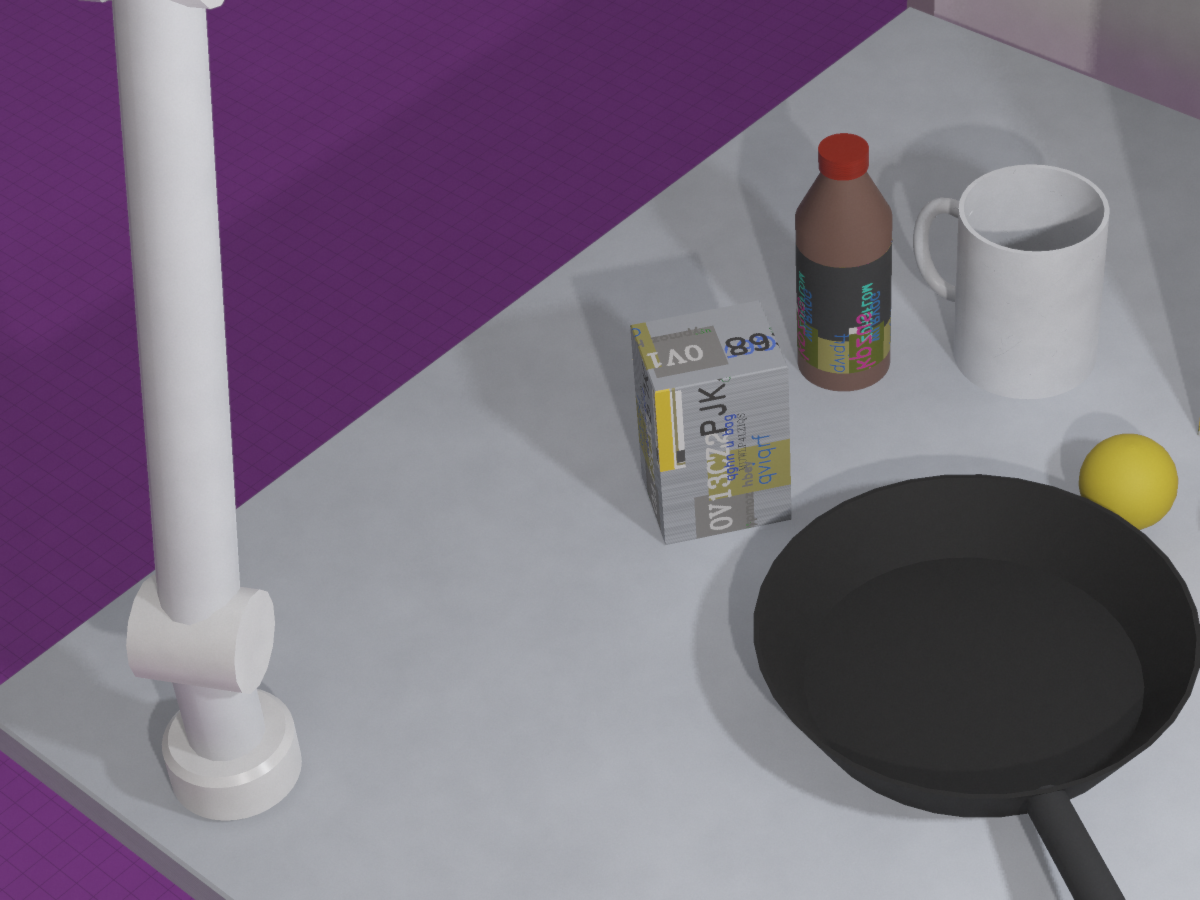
(1) Work out how far the mug at column 1019, row 294 is from the camera's viewpoint. [cm]
Solution: 148 cm.
(2) Give me the depth of the ball at column 1130, row 478. [cm]
Solution: 140 cm.
(3) Along the viewing direction, how far away is the pan at column 980, row 650? [cm]
Solution: 137 cm.
(4) What's the camera depth reading for the bottle at column 843, row 271? [cm]
Solution: 148 cm.
